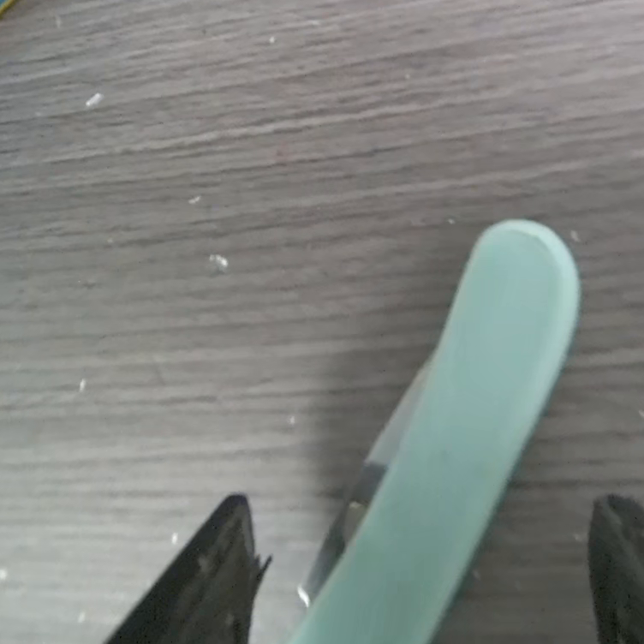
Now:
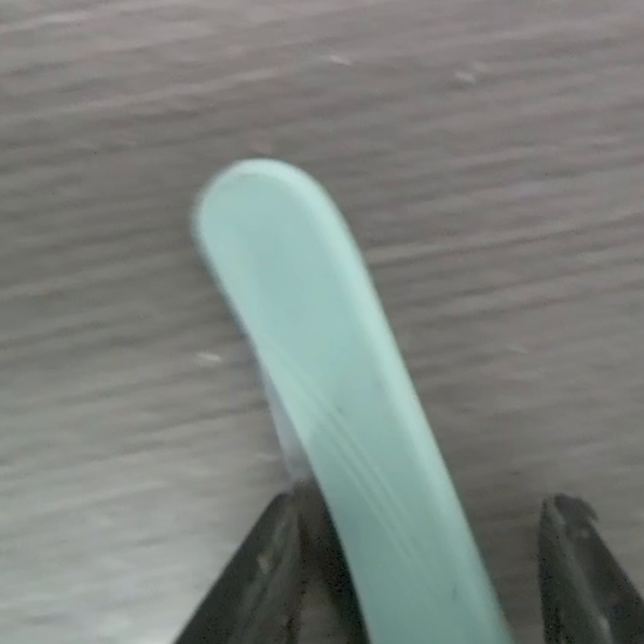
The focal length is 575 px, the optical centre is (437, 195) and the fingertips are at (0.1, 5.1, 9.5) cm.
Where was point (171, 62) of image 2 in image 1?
[488, 151]
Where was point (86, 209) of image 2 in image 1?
[413, 278]
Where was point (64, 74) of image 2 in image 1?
[398, 157]
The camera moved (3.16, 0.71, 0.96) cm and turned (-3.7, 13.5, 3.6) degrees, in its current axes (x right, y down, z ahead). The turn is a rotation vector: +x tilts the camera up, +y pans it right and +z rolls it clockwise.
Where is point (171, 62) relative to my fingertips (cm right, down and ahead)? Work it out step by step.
Same point in image 1: (488, 151)
Lens distortion: small
With the camera's turn undone = (488, 151) rotated by (3.7, -13.5, -3.6) degrees = (348, 114)
Parallax in x = 348 − 171 = 177 px
Pixels from centre = 348 − 437 = -89 px
Depth = (focal length × move right − pixels from centre × move ahead) ÷ parallax = (575 × 3.16 − (-89) × 0.96) ÷ 177 = (1817 − (-85.44)) ÷ 177 = 1902.44 ÷ 177 = 10.7 cm
Right of the camera ≈ -5.0 cm
Down from the camera ≈ -2.3 cm
From the fingertips = (right, down, depth) − fingertips = (-5.0, -2.3, 10.7) − (0.1, 5.1, 9.5) = (-5.1, -7.4, 1.2) cm
Between the fingers? no
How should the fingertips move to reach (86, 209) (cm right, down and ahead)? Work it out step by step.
Same point in image 1: (413, 278)
Lens distortion: small
With the camera's turn undone = (413, 278) rotated by (3.7, -13.5, -3.6) degrees = (278, 248)
Parallax in x = 278 − 86 = 192 px
Pixels from centre = 278 − 437 = -159 px
Depth = (focal length × move right − pixels from centre × move ahead) ÷ parallax = (575 × 3.16 − (-159) × 0.96) ÷ 192 = (1817 − (-152.64)) ÷ 192 = 1969.64 ÷ 192 = 10.3 cm
Right of the camera = (x − centre x) × depth ÷ focal length = (86 − 437) × 10.3 ÷ 575 = -6.3 cm
Down from the camera = (y − centre y) × depth ÷ focal length = (209 − 195) × 10.3 ÷ 575 = 0.3 cm
From the fingertips = (right, down, depth) − fingertips = (-6.3, 0.3, 10.3) − (0.1, 5.1, 9.5) = (-6.4, -4.8, 0.8) cm
Between the fingers? no
